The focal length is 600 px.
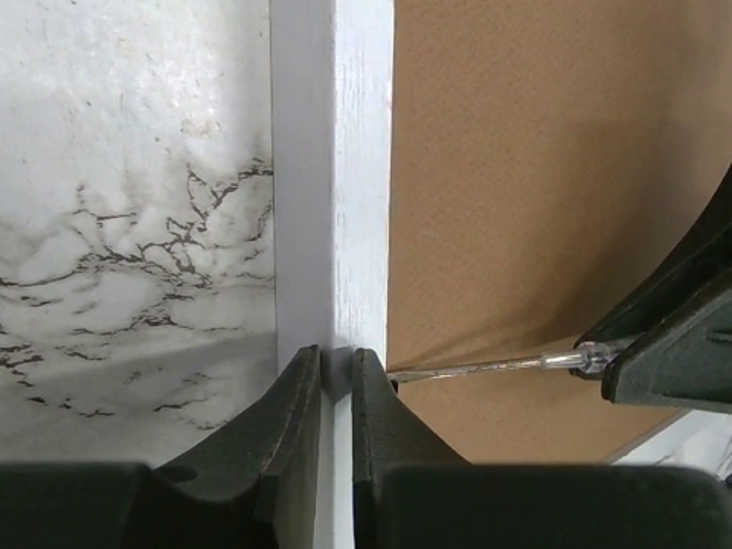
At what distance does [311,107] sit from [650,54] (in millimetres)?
163

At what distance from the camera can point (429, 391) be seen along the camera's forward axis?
0.184 meters

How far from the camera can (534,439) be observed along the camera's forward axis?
0.750ft

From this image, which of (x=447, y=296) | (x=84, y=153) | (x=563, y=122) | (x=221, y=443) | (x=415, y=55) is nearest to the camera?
(x=221, y=443)

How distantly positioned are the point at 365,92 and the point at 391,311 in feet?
0.198

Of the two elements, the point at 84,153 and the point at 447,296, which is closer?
the point at 84,153

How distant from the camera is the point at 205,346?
15.0 centimetres

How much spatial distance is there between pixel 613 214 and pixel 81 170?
0.192 m

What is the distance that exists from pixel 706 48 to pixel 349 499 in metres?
0.244

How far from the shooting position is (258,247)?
0.156 m

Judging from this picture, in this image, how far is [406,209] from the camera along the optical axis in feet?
0.537

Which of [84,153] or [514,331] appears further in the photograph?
[514,331]

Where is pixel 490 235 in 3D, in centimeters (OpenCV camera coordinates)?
(3.9, -1.2, 18.8)

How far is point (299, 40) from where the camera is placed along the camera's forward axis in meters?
0.136

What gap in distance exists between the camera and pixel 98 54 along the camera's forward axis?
0.123m

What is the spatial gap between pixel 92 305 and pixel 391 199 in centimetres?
7.8

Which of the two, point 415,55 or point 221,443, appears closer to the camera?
point 221,443

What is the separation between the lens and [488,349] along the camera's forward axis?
0.649 ft

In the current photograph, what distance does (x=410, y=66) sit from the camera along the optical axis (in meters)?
0.156

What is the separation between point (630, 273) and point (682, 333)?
76mm

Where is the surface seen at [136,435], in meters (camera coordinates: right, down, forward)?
(-0.055, 0.039, 0.142)

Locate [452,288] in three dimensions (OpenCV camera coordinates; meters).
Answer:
(0.026, 0.004, 0.180)

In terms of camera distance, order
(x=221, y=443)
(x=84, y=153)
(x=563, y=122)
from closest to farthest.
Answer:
1. (x=221, y=443)
2. (x=84, y=153)
3. (x=563, y=122)
